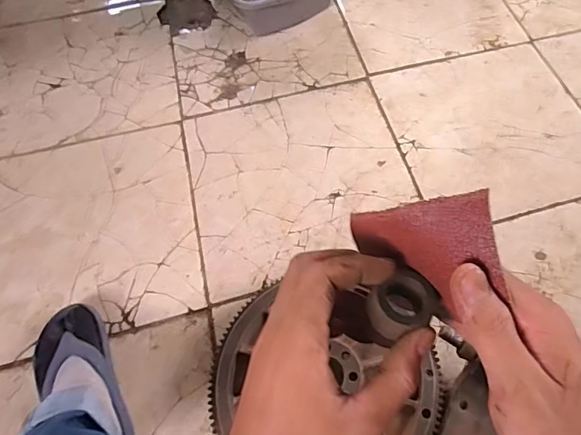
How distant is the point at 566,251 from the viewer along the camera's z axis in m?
0.74

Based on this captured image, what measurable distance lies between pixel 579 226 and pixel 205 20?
93.2 centimetres

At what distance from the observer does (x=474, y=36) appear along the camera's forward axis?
978 millimetres

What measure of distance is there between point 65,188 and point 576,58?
109.6cm

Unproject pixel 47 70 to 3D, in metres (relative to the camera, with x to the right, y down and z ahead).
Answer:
(-0.530, -0.329, 1.054)

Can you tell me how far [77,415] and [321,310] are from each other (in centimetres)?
41.4

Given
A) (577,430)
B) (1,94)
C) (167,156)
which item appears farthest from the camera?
(1,94)

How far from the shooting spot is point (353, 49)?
0.99m

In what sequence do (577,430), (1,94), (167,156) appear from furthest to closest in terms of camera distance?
1. (1,94)
2. (167,156)
3. (577,430)

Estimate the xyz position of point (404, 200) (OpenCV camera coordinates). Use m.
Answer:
(0.211, -0.032, 0.815)

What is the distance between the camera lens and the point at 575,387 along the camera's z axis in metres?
0.17

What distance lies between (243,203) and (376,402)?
657 mm

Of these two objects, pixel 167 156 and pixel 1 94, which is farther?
pixel 1 94

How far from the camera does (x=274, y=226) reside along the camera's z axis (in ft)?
2.69

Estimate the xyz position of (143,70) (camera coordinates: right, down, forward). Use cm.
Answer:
(-31.8, -32.6, 102.2)

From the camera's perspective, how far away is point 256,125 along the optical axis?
92.9 centimetres

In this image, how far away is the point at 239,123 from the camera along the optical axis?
935 millimetres

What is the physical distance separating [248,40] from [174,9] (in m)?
0.22

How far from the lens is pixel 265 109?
946mm

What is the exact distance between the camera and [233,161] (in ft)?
2.92

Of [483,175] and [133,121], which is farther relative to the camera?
[133,121]

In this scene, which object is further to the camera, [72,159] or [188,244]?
[72,159]

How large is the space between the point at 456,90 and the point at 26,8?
3.453 feet
